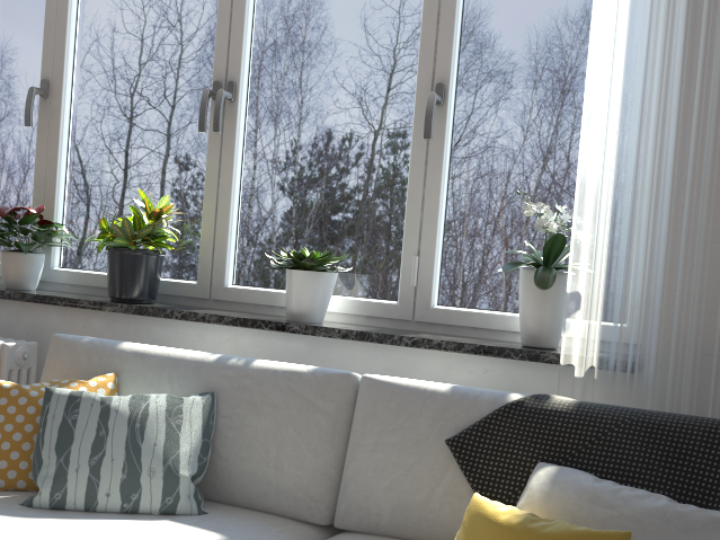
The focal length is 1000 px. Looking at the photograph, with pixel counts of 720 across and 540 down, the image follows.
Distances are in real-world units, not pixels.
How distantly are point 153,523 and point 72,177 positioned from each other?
1.76 meters

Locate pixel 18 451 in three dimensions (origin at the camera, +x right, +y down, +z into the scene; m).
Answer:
(-0.90, 0.48, 2.67)

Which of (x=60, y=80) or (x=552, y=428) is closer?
(x=552, y=428)

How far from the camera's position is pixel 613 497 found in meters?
2.09

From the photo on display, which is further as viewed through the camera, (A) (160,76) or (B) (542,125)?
(A) (160,76)

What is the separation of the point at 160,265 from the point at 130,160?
0.48 m

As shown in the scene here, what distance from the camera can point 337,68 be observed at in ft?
10.9

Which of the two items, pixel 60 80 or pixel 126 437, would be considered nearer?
pixel 126 437

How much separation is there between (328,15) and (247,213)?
0.72m

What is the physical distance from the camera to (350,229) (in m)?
3.29

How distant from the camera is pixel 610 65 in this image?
102 inches

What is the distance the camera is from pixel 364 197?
3.27m

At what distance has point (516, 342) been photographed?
3000 mm

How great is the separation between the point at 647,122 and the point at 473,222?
2.34 feet

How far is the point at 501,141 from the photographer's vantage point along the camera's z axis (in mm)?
3077

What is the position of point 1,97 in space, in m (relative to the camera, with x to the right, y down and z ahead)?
(-1.37, -0.66, 3.95)

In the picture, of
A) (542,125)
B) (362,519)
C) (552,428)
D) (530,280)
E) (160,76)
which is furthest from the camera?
(160,76)

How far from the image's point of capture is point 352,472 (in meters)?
2.55

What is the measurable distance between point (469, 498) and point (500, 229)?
0.98 meters

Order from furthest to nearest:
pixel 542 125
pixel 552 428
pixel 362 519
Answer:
pixel 542 125 → pixel 362 519 → pixel 552 428

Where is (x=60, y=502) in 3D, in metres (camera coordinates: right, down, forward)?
(-0.73, 0.57, 2.47)

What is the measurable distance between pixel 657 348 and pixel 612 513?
25.0 inches

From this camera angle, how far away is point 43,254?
3.66 metres
